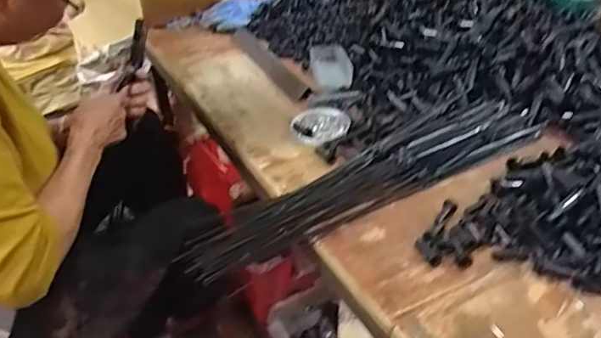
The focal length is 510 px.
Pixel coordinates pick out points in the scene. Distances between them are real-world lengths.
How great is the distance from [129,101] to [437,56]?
0.537 m

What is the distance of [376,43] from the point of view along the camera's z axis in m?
0.937

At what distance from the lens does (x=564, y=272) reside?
1.787ft

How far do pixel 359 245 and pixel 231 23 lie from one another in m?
0.685

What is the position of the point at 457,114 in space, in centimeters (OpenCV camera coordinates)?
(23.9, -8.3, 77.1)

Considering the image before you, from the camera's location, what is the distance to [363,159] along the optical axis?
705mm

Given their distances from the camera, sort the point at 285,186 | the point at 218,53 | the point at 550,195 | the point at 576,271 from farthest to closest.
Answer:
1. the point at 218,53
2. the point at 285,186
3. the point at 550,195
4. the point at 576,271

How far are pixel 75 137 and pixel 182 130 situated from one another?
1.548 ft

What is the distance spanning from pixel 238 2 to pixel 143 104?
1.223 feet

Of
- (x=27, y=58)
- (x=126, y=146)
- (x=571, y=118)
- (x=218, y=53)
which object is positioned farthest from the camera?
(x=27, y=58)

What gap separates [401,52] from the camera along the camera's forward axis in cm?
91.3

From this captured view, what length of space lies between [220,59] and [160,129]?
26.5cm

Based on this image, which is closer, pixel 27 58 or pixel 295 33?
pixel 295 33

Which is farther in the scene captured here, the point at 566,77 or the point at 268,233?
the point at 566,77

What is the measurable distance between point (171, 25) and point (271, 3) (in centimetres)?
22.8

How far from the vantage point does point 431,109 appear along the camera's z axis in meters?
0.787

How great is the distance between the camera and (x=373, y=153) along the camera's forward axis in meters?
0.713

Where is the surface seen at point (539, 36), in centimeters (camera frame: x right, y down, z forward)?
(43.1, -23.9, 91.4)

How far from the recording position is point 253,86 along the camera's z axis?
0.902 metres

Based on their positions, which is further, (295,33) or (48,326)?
(295,33)

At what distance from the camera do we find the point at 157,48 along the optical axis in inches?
41.28

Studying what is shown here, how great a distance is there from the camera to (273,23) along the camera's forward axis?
1.087m

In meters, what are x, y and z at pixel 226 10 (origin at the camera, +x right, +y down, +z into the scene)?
(-0.162, -0.344, 1.105)
